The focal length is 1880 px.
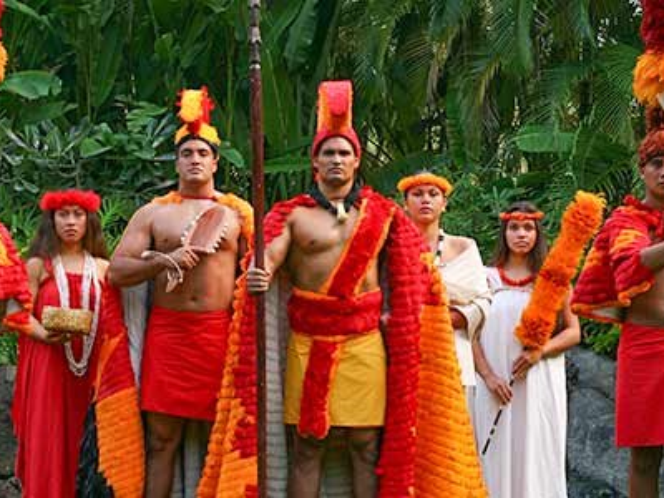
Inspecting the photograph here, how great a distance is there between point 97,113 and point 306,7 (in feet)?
5.30

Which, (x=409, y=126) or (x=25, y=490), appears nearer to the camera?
(x=25, y=490)

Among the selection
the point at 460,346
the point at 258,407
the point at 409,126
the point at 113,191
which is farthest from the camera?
the point at 409,126

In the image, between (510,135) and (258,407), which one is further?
(510,135)

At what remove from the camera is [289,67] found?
12.7 metres

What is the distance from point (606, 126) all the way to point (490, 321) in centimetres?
403

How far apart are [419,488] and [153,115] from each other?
550 cm

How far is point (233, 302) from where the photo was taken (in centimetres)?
729

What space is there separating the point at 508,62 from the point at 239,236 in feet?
16.4

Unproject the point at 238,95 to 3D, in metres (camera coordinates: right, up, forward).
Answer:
(-0.65, 1.06, 12.94)

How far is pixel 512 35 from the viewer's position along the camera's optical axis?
12044 mm

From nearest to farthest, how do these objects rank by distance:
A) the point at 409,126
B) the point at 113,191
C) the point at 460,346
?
the point at 460,346 → the point at 113,191 → the point at 409,126

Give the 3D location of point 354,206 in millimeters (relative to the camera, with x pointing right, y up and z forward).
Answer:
(82, 156, 6922)

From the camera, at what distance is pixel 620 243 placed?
727cm

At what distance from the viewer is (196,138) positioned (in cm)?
747

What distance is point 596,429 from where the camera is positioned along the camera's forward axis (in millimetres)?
9842

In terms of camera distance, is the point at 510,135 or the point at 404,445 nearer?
the point at 404,445

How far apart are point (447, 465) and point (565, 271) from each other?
117 cm

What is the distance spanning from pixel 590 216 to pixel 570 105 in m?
6.79

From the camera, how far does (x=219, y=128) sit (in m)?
12.7

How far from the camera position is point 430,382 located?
7.13 m

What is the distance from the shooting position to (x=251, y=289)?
6.50 meters

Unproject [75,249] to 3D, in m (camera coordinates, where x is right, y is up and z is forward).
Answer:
(-1.08, 0.00, 7.93)
